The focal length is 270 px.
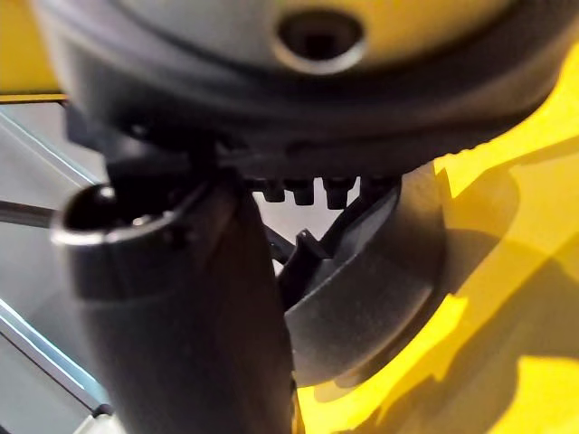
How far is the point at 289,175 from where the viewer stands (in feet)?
0.239

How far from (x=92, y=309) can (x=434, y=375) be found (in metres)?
0.118

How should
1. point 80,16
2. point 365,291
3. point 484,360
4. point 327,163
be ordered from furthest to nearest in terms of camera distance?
point 365,291 > point 484,360 > point 327,163 > point 80,16

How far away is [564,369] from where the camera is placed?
0.072 m

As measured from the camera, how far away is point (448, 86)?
0.174ft

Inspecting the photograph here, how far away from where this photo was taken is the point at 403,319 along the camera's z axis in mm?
134

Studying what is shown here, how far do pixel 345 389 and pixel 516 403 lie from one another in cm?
8.8

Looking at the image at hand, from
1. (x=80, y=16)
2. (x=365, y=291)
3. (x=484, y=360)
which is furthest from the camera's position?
(x=365, y=291)

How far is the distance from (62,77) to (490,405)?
0.143m

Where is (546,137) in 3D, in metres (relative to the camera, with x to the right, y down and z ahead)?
(0.121, -0.040, 0.130)

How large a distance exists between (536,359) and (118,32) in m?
0.131

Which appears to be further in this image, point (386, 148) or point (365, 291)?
point (365, 291)

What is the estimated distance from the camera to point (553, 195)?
4.30 inches

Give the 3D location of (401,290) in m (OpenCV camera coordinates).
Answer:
(0.052, 0.034, 0.133)

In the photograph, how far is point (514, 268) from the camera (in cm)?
10.5

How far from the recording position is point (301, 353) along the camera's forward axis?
133mm

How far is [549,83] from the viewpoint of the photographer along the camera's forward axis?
0.060 m

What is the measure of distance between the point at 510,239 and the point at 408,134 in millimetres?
89

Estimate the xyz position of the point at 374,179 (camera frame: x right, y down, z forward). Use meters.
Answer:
(0.046, -0.024, 0.158)

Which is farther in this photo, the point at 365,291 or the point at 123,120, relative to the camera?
the point at 365,291

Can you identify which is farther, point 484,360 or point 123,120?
point 484,360

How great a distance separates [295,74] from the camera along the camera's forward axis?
2.02 inches

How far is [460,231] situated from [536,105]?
0.304 ft
